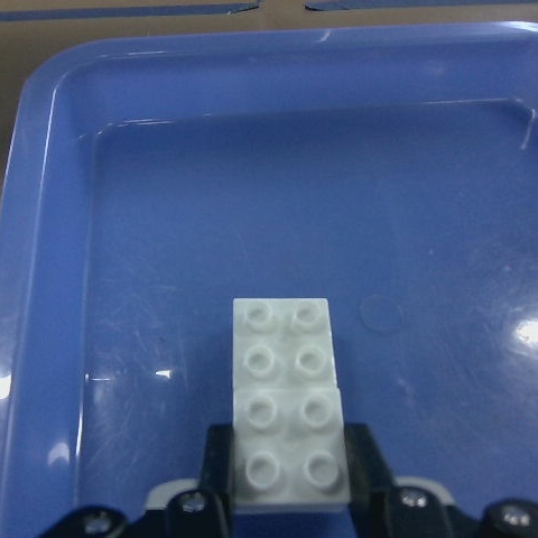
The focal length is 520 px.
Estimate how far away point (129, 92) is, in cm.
23.9
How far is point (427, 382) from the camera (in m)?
0.18
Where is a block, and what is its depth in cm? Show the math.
Position in the image: (286, 392)
Opposite edges: (289, 298), (289, 511)
Apparent span = 511 − 298 = 213 px
True span ≈ 6.5 cm
Distance = focal length × true span / apparent span = 520 × 6.5 / 213 = 15.9 cm
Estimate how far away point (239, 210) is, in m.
0.22
